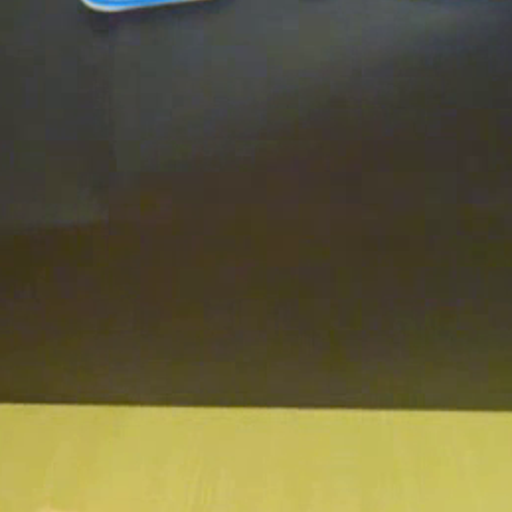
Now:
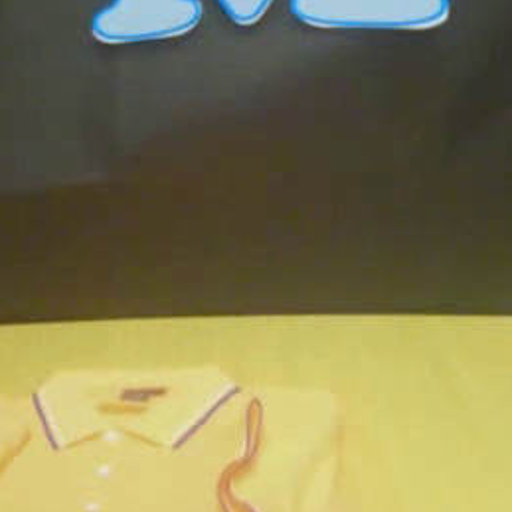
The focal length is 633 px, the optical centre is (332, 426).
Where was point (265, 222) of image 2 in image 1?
[344, 281]
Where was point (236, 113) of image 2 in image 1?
[302, 115]
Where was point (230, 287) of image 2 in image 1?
[290, 370]
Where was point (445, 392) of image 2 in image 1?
out of view
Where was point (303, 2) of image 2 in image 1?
out of view
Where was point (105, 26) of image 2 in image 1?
out of view
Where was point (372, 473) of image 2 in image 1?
out of view
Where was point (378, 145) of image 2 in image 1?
out of view
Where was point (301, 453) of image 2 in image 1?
out of view
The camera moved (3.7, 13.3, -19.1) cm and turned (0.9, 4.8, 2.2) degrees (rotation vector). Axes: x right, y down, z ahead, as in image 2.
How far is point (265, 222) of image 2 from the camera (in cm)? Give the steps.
Same point in image 1: (344, 281)
Lens distortion: too large to triangulate
Depth by eye ≈ 62.9 cm
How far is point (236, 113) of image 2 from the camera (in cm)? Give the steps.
Same point in image 1: (302, 115)
Lens distortion: too large to triangulate
Depth by eye ≈ 55.2 cm
